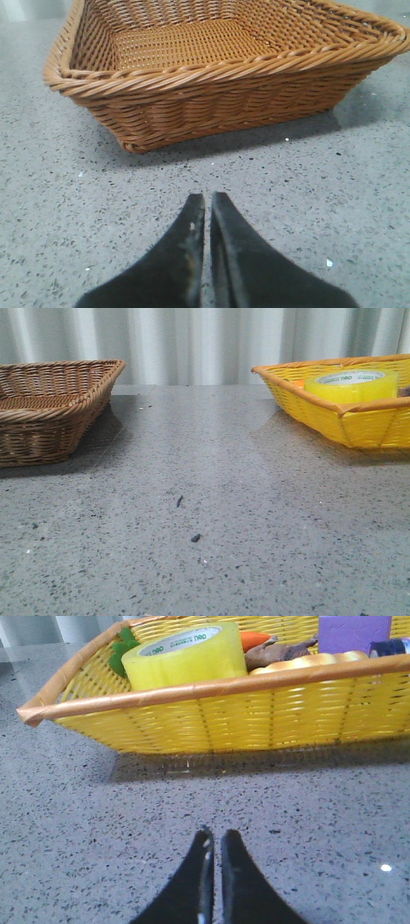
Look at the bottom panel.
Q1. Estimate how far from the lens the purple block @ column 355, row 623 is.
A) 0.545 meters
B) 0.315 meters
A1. B

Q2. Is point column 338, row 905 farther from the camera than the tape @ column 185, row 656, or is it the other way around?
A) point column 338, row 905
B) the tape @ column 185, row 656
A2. B

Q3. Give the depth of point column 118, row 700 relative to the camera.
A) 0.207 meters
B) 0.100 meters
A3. A

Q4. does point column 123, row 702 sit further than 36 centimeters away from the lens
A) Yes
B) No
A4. B

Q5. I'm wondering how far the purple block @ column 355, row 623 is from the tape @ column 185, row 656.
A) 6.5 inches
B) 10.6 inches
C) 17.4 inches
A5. A

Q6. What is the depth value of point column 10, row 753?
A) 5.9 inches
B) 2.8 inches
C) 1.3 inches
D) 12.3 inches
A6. D

